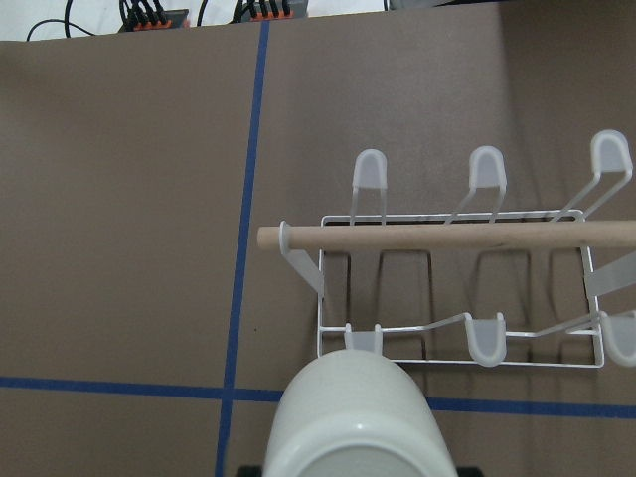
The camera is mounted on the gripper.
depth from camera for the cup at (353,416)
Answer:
14.1 cm
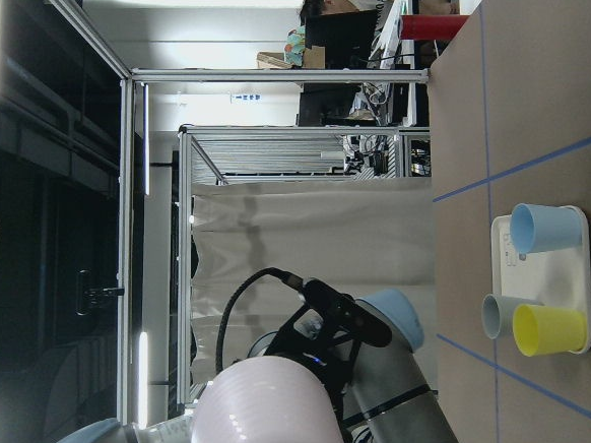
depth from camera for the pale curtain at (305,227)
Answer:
199.5 cm
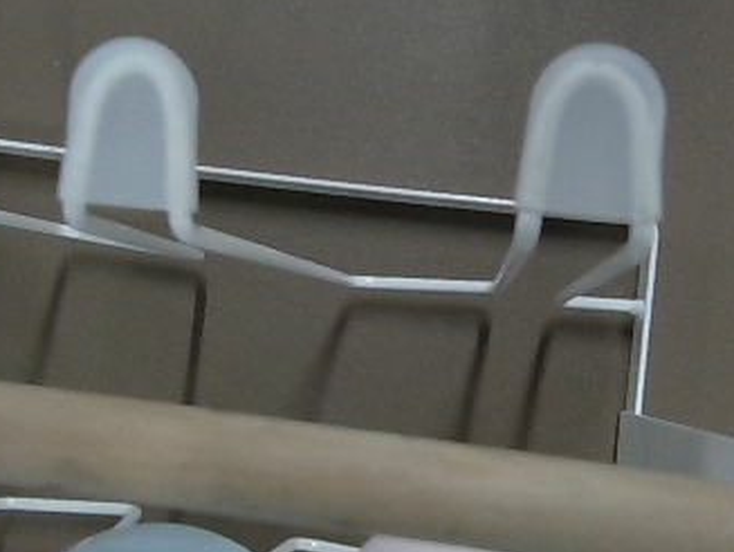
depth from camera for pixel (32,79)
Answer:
32.1 cm
